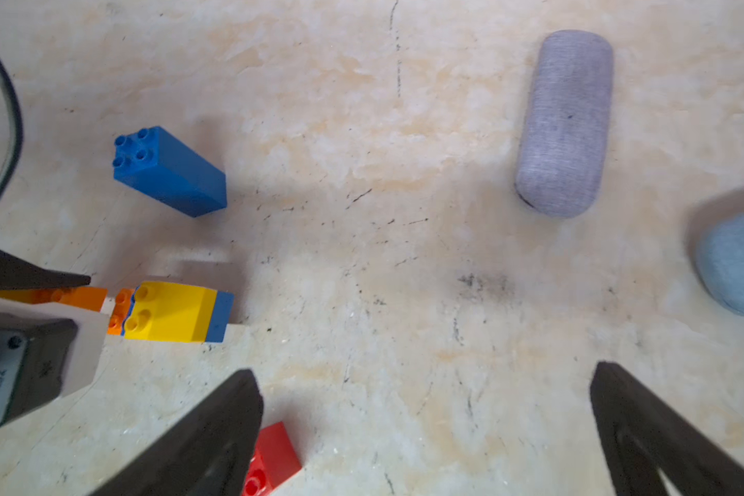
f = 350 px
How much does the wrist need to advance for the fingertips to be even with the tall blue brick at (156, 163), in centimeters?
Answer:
16.3 centimetres
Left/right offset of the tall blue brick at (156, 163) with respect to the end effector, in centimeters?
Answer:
left 18.9 centimetres
